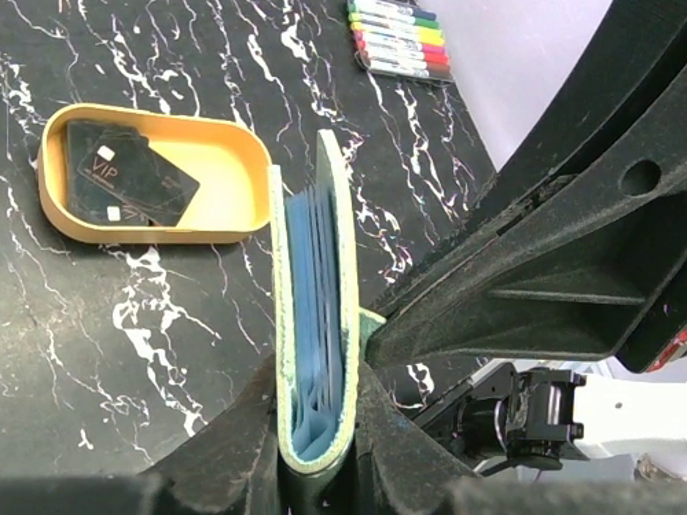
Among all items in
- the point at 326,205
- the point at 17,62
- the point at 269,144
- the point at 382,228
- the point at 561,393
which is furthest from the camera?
the point at 382,228

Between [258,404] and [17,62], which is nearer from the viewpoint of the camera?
[258,404]

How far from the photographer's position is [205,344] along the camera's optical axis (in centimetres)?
49.7

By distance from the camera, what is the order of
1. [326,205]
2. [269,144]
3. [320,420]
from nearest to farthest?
[320,420]
[326,205]
[269,144]

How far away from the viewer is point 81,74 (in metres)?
0.504

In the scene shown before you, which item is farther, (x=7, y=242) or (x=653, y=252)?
(x=7, y=242)

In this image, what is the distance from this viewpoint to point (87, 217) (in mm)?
442

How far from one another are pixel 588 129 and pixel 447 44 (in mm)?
723

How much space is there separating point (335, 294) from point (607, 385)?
480 mm

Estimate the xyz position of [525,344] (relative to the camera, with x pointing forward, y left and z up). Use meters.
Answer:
(0.174, -0.053, -0.025)

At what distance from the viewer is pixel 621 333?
17.8 cm

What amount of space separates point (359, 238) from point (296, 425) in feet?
1.764

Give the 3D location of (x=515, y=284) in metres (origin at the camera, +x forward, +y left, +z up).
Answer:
(0.161, -0.046, -0.008)

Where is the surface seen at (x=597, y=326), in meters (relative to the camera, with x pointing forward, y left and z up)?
(0.181, -0.077, -0.021)

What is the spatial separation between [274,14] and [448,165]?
271mm

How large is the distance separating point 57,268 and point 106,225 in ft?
0.164

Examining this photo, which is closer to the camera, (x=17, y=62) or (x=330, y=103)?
(x=17, y=62)

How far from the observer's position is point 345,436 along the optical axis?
0.296 ft

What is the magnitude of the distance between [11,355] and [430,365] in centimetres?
40.6

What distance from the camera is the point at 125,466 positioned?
0.432 meters

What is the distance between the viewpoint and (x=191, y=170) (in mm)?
524

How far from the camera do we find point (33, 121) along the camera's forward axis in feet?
1.536

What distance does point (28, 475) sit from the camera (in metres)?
0.394
